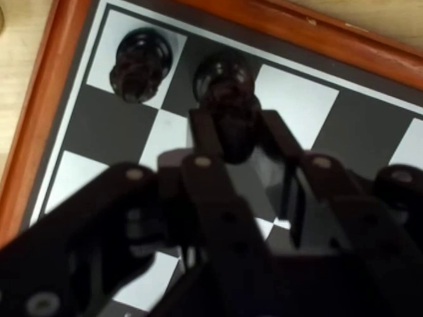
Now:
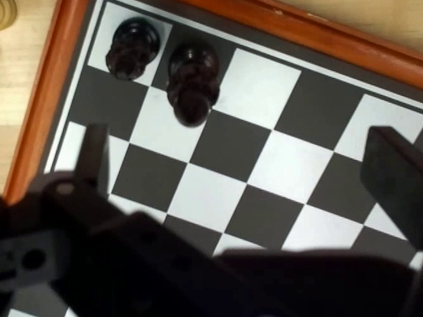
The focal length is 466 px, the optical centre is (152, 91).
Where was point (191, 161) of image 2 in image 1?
hidden
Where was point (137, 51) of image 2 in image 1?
[148, 68]
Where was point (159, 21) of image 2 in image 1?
[172, 33]
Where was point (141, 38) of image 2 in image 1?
[152, 52]
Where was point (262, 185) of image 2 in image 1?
hidden
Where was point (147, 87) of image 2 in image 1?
[156, 110]
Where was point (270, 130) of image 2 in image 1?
hidden
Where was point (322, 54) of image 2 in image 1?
[363, 71]
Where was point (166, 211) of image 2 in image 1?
[177, 256]
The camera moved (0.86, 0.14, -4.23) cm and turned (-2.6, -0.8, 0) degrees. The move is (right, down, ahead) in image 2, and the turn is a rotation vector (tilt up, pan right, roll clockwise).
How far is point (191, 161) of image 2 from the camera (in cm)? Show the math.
Match in image 1: hidden, so can't triangulate
Depth ~ 29.5 cm
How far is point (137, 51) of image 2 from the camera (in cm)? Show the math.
Match in image 1: (148, 68)
Lens distortion: small
With the camera's turn undone = (148, 68) rotated by (2.6, 0.8, 0) degrees = (155, 47)
Shift in x = 155 - 137 = 18 px
Pixels from centre = 155 - 152 = 3 px
Depth = (focal length * move right - pixels from centre * move ahead) / shift = (466 * 0.86 - 3 * (-4.23)) / 18 = (400.76 - (-12.69)) / 18 = 413.45 / 18 = 23.0 cm
